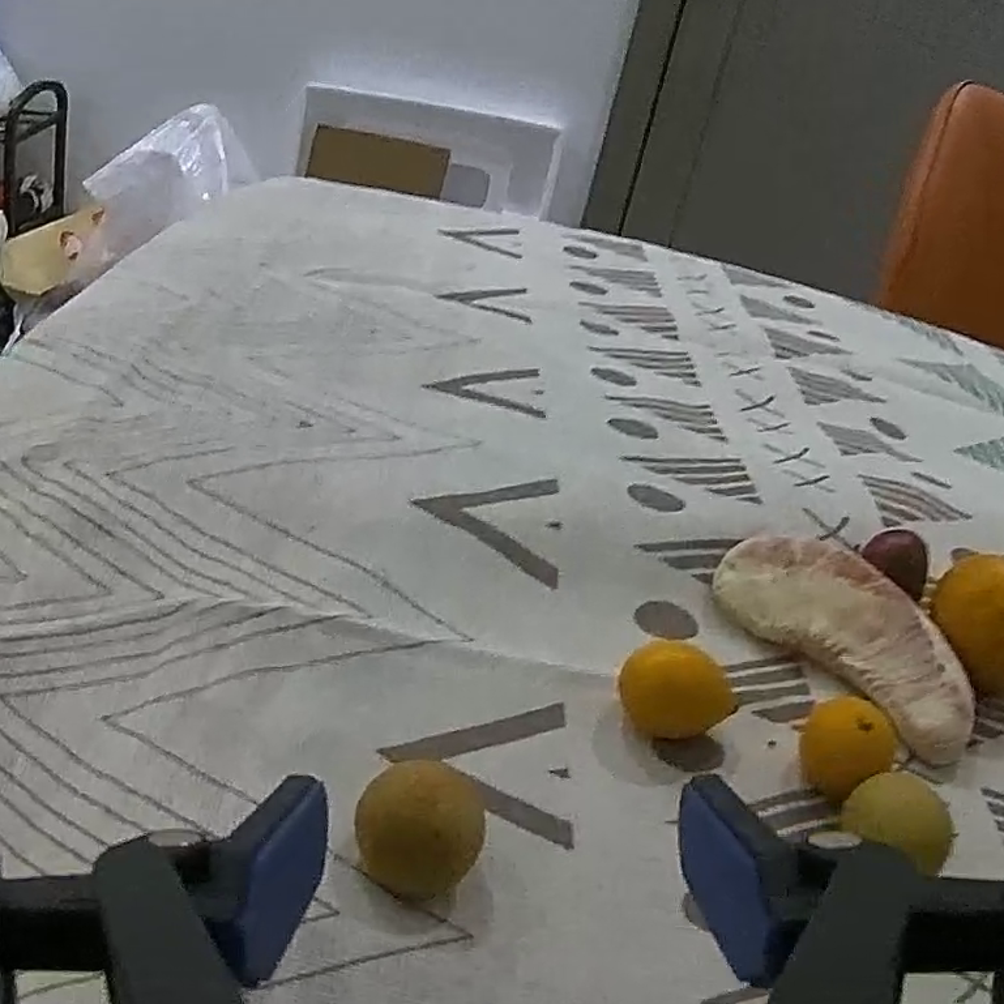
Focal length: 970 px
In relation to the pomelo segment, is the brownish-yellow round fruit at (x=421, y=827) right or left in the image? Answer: left
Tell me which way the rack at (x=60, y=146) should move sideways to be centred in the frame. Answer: right
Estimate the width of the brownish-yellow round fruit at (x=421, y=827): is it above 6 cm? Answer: no
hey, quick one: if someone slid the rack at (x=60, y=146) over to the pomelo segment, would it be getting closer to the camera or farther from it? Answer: closer
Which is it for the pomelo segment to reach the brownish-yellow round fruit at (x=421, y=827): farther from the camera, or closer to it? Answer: closer
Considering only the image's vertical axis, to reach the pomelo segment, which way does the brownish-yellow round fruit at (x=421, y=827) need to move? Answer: up
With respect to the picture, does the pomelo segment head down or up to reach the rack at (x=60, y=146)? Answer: up
